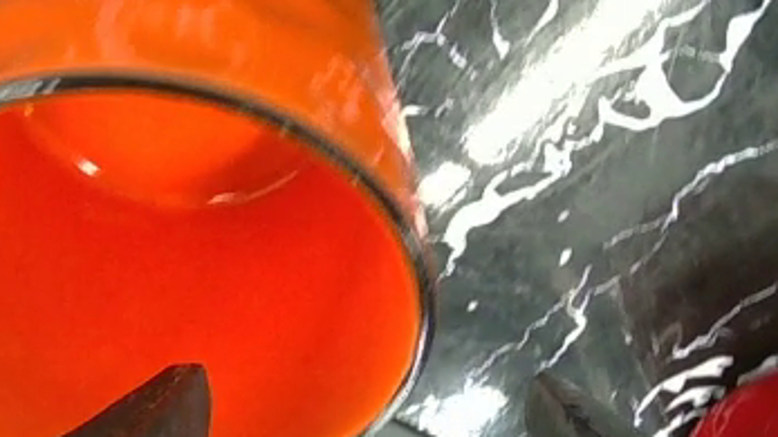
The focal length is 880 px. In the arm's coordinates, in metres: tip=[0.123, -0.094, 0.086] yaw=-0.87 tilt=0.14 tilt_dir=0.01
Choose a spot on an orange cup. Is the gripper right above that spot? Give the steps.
Orange cup: at (133, 171)
Where the gripper would land: (366, 399)
Offset right in the image ≈ -0.049 m
Offset up in the image ≈ -0.005 m (measured in the arm's xy plane; from this camera angle, the point appears above the landing spot)
Image right, in the arm's axes = (cos(yaw), sin(yaw)) = (cos(-0.87), sin(-0.87)) = (0.645, -0.764)
Image up, in the arm's axes = (-sin(yaw), cos(yaw)) = (0.764, 0.645)
Move = offset right × image right + offset up × image up = -0.049 × (0.645, -0.764) + (-0.005) × (0.764, 0.645) = (-0.035, 0.034) m
Target = tip + move = (0.123, -0.094) + (-0.035, 0.034) = (0.088, -0.060) m
Distance to move = √((-0.035)² + 0.034²) = 0.049 m
Lined up (within 0.02 m)? 0.049 ≥ 0.02, so no
